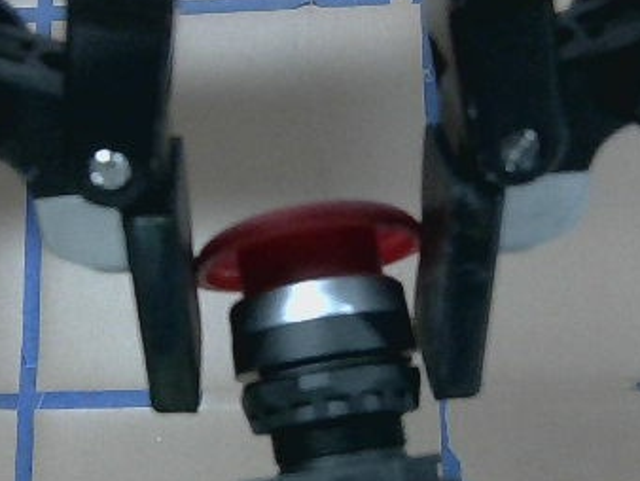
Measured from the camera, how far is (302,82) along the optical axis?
1.744 feet

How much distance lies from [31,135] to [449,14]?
5.3 centimetres

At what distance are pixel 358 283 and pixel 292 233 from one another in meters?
0.014

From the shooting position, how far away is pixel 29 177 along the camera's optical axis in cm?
11.3

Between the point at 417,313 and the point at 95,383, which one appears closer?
the point at 417,313

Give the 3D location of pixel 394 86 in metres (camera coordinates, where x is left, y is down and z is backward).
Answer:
(-0.044, -0.091, -0.528)

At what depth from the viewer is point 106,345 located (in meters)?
0.501

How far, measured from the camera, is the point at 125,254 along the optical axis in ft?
0.401

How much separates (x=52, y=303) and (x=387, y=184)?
8.16 inches

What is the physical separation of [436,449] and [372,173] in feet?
0.529

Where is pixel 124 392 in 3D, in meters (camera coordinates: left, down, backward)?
(0.111, 0.087, -0.494)

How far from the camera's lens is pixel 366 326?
0.141 metres

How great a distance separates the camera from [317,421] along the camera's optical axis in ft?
0.452

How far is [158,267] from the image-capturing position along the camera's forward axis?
0.124m

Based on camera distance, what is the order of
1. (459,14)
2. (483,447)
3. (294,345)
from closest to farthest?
(459,14), (294,345), (483,447)

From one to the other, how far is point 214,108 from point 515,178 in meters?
0.432

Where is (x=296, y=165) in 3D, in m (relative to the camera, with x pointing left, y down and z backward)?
(0.014, -0.044, -0.520)

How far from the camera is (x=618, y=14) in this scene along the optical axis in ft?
0.390

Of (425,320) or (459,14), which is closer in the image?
(459,14)

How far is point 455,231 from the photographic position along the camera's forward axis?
12.9cm

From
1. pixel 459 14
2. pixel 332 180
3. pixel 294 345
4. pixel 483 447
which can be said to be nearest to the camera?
pixel 459 14

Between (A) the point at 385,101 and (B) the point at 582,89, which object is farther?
(A) the point at 385,101

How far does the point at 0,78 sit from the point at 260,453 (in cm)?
39.8
